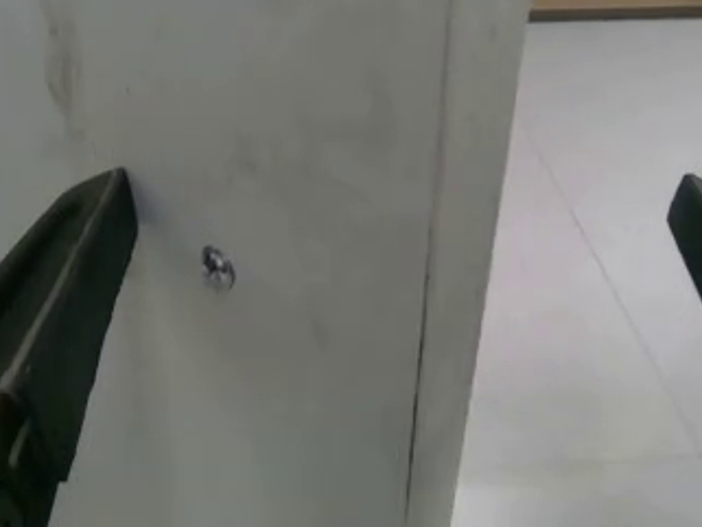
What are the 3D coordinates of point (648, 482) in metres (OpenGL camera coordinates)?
(0.328, -0.241, -0.785)

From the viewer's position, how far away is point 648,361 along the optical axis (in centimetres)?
92.5

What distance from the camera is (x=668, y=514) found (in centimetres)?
75.8

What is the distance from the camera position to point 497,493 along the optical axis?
0.773 metres

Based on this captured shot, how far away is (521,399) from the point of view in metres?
0.871

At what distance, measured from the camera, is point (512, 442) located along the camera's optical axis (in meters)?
0.821

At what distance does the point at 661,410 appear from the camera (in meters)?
0.863

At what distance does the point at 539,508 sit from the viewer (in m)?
0.760

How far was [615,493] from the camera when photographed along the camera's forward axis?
30.54 inches

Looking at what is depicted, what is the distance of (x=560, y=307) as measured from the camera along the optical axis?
1.000 metres

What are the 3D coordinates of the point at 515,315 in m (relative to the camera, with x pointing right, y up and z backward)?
(0.226, -0.071, -0.979)

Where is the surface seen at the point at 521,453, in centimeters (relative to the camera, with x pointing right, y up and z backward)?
(19.3, -21.5, -81.1)

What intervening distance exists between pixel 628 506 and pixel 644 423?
12.3cm
